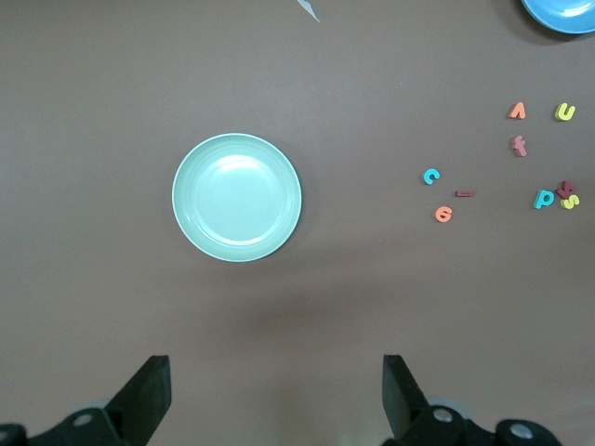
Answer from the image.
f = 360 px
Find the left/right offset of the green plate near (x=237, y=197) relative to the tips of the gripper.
It comes to 8.9 centimetres left.

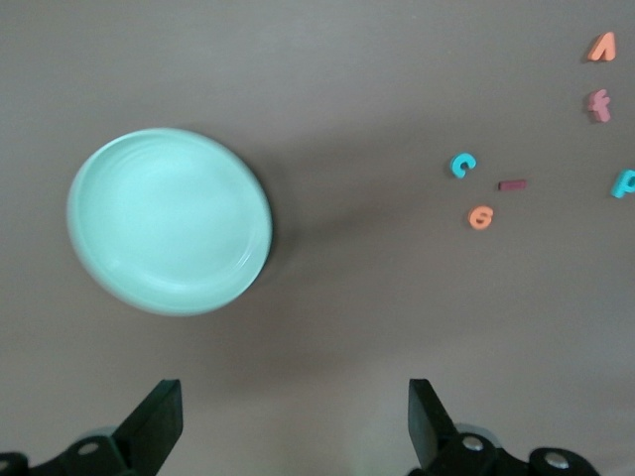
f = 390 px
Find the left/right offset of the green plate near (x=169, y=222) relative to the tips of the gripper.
It comes to 15.0 centimetres left.

